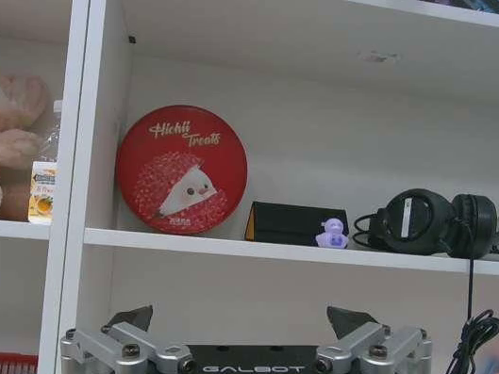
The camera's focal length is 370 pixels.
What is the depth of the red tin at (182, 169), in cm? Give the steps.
Real span ≈ 21.5 cm
Edges: (116, 169), (247, 169)
Span in pixels = 247 - 116 = 131 px
Depth = focal length · real span / span in pixels = 370 · 21.5 / 131 = 60.7 cm
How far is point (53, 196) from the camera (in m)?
0.427
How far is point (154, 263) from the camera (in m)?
0.677
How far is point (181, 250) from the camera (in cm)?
44.5
